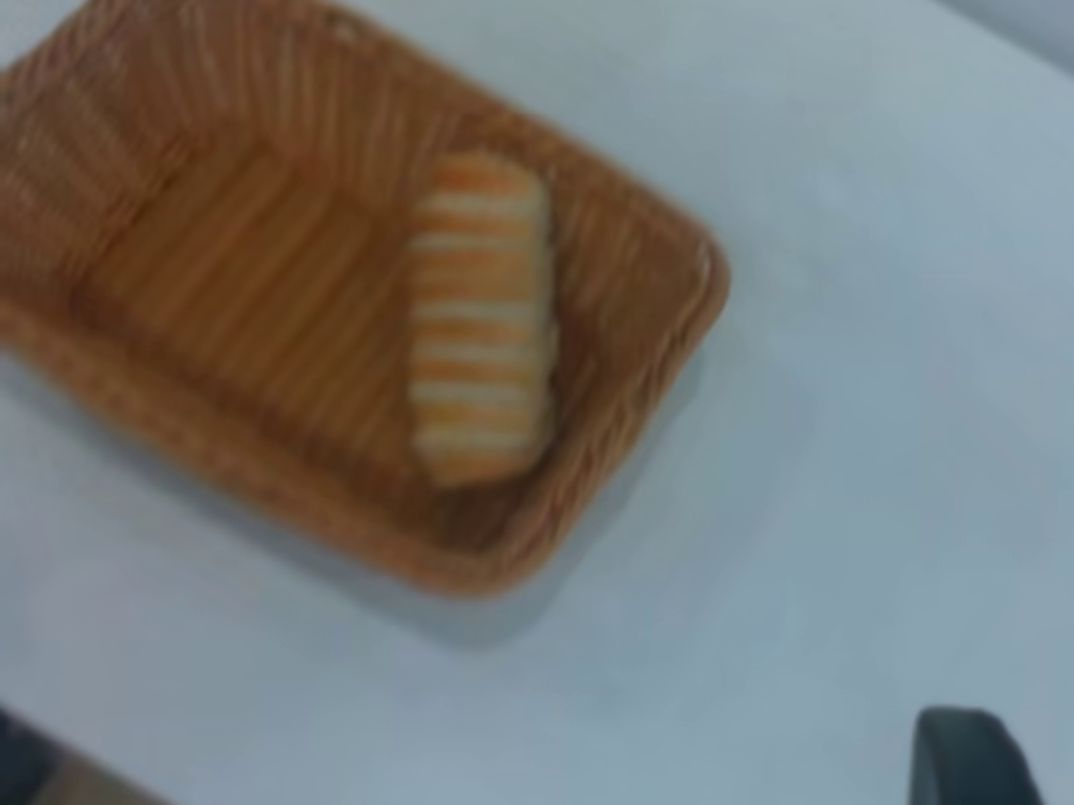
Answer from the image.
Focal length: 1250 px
Edge to edge, how wide is the bread? Answer in a sentence. -> The bread measures 0.061 m across.
Determine the length of the bread. Answer in a sentence. -> Lengthwise, the bread comes in at around 0.142 m.
Next, the distance between the bread seen at (482, 318) and the basket seen at (242, 250). Tell me briefly. -> Straight-line distance, the bread to the basket: 0.140 m.
